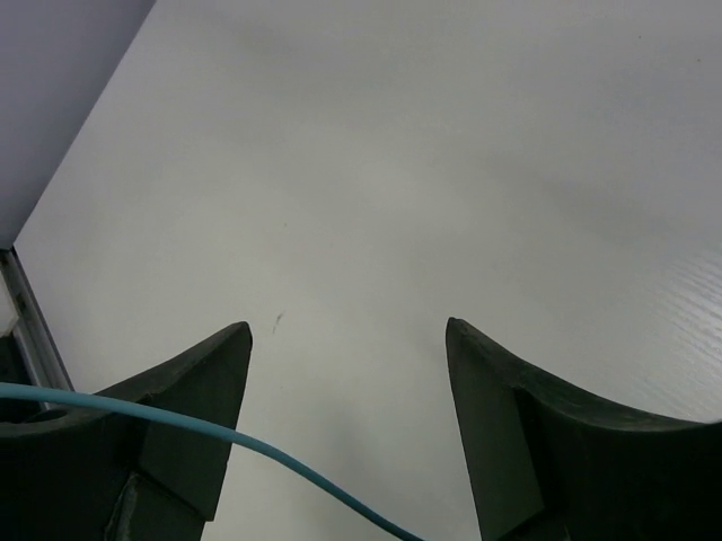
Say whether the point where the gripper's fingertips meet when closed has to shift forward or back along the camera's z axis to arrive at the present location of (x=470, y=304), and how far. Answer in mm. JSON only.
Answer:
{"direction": "forward", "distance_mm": 76}

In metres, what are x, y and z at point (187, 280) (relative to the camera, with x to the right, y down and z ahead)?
(-0.138, 0.005, 0.349)

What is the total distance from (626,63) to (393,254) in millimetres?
150

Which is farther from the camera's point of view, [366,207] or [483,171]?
[366,207]

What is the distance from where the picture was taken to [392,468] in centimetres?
22.4

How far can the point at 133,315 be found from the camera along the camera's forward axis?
375 millimetres

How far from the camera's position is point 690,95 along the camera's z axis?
0.197m

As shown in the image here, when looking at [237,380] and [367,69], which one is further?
[367,69]

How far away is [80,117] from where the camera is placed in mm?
579

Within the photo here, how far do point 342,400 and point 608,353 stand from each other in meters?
0.136

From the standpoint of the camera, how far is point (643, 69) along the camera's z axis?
210mm

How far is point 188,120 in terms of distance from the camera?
0.409 metres

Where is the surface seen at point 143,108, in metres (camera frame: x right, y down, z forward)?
(-0.229, -0.173, 0.461)

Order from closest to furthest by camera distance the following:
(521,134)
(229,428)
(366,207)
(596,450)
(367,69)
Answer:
1. (596,450)
2. (229,428)
3. (521,134)
4. (366,207)
5. (367,69)

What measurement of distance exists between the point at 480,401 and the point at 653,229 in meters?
0.138

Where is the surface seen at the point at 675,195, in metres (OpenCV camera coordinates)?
(0.134, -0.034, 0.190)

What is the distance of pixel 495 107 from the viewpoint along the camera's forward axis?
0.247m

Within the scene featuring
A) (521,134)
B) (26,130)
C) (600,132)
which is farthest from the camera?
(26,130)

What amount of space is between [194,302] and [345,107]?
18.2 cm

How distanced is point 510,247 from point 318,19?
0.251 meters

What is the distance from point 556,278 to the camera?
0.207 meters

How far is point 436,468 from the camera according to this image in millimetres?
213

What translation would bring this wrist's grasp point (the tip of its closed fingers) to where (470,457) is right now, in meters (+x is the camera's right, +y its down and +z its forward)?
(0.034, 0.029, -0.032)

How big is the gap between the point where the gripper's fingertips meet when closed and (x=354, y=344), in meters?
0.108

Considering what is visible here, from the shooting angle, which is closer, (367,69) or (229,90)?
(367,69)

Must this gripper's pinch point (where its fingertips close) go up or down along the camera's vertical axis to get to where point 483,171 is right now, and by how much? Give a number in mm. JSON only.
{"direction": "up", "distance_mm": 74}

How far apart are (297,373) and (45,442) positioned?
22.0cm
